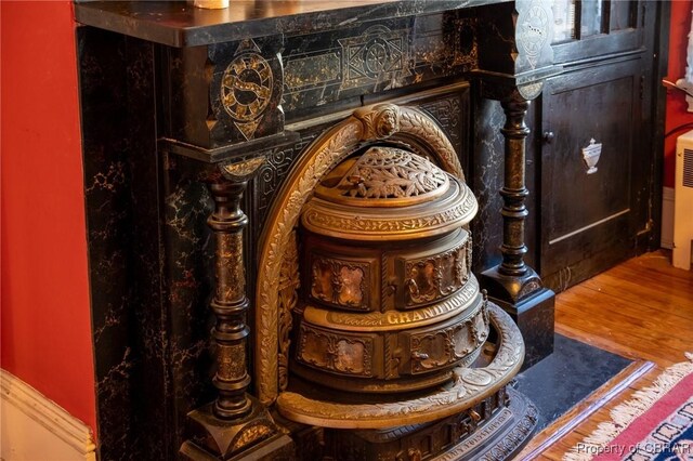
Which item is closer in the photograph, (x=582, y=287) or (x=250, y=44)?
(x=250, y=44)

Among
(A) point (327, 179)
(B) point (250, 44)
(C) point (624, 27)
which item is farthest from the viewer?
(C) point (624, 27)

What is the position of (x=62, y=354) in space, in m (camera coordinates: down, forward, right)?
(0.30, 2.44, -0.69)

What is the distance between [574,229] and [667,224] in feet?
2.12

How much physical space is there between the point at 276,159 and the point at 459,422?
2.77 ft

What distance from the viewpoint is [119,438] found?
245cm

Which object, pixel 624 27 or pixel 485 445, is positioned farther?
pixel 624 27

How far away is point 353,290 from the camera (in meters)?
2.46

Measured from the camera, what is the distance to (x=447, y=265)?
255 cm

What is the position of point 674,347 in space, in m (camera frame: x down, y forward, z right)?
(0.39, 3.34, 1.08)

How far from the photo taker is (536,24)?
2.87 m

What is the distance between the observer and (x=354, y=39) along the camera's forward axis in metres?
2.52

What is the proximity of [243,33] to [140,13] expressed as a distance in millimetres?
224

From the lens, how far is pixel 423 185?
8.29 ft

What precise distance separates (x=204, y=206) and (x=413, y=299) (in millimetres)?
564

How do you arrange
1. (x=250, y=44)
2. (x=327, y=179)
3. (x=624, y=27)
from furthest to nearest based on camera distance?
(x=624, y=27) → (x=327, y=179) → (x=250, y=44)

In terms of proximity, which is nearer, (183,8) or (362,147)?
(183,8)

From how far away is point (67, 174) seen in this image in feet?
7.40

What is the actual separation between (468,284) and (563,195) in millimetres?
1073

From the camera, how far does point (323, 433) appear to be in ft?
8.38

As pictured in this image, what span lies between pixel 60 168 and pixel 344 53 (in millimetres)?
742

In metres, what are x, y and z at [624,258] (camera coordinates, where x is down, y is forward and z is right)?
(0.11, 4.05, 1.11)

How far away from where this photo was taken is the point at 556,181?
355cm
